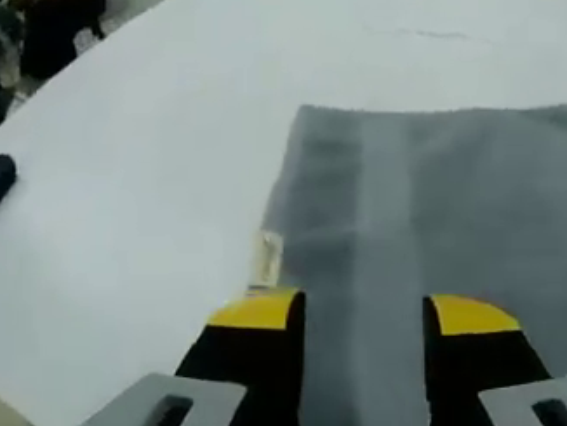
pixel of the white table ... [134, 138]
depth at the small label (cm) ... 24.6
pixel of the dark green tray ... not in view
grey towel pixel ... [552, 244]
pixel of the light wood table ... not in the image
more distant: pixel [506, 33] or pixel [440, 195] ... pixel [506, 33]
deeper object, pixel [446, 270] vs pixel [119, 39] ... pixel [119, 39]
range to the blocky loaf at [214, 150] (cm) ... not in frame
